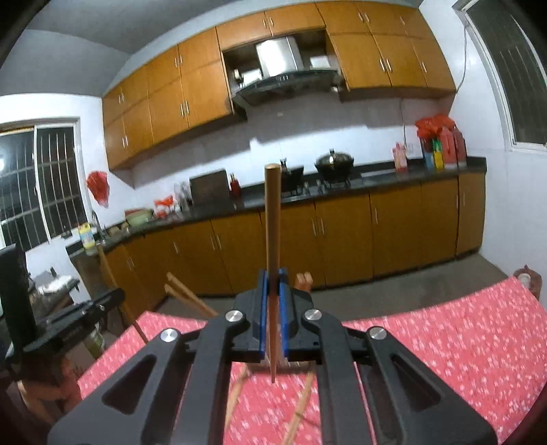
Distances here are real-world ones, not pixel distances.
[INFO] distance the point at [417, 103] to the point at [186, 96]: 7.2ft
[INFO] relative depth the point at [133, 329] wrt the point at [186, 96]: -3.1ft
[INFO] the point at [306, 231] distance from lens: 4.7ft
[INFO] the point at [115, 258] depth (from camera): 4.3ft
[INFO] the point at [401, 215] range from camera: 4.2ft
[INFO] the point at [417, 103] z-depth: 4.8ft
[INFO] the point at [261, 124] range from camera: 5.9ft
